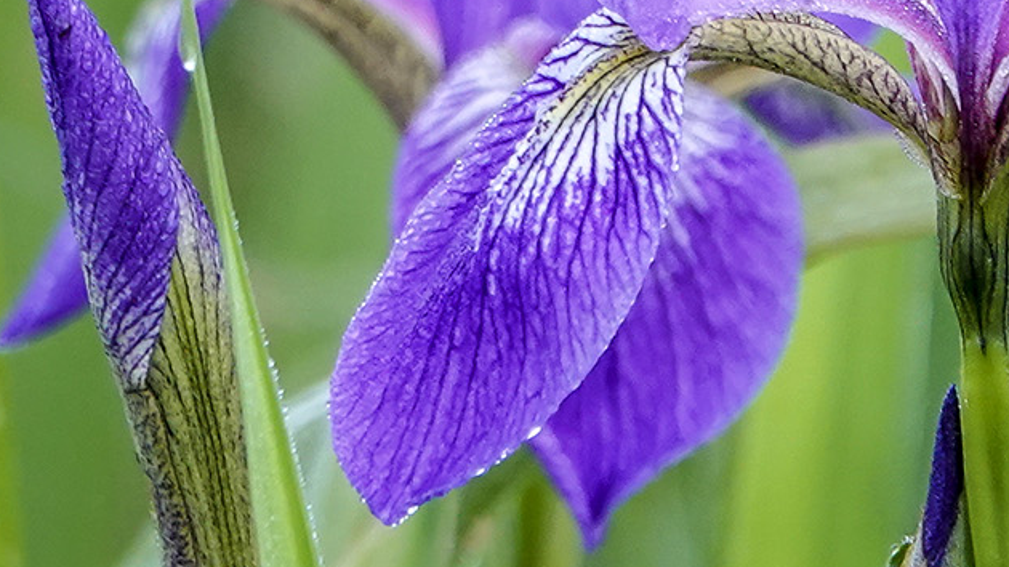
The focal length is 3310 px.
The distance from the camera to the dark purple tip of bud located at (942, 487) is 0.24 m.
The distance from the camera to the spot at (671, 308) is 0.26 m.
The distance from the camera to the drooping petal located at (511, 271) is 0.23 m.
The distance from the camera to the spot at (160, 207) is 0.24 m.
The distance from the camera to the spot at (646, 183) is 0.24 m.
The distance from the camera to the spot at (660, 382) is 0.26 m.
